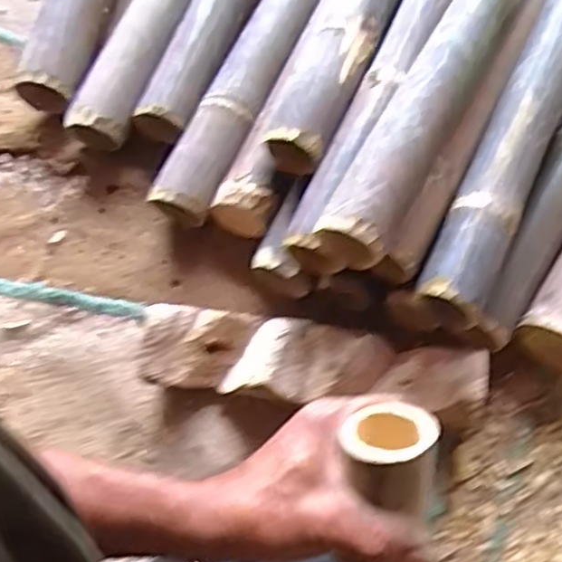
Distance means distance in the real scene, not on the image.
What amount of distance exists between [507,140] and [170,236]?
1.169 ft

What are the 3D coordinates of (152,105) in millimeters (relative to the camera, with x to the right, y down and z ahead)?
(-126, -179, 701)

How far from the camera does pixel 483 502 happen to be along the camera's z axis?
563mm

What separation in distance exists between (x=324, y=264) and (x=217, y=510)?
0.872 feet

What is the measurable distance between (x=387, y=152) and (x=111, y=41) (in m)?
0.374

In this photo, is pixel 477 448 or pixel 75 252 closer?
pixel 477 448

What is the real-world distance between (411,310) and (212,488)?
10.91 inches

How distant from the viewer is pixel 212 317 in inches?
24.45

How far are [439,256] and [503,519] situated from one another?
24.0 centimetres

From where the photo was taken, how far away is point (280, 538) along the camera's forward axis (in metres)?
0.363

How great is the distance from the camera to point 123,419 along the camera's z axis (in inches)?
24.83

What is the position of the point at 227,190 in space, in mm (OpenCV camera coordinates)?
(-47, -87, 649)

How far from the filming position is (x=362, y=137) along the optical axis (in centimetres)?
58.4

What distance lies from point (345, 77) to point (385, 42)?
0.207 feet

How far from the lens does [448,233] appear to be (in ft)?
1.820

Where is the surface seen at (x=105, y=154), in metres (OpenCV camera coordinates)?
(-0.185, -0.139, 0.762)

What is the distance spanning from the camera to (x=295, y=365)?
1.910 ft

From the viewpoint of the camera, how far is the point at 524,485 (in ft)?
1.854

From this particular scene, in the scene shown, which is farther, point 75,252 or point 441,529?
point 75,252

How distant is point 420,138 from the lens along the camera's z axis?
542 mm

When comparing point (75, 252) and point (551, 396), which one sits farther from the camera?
point (75, 252)
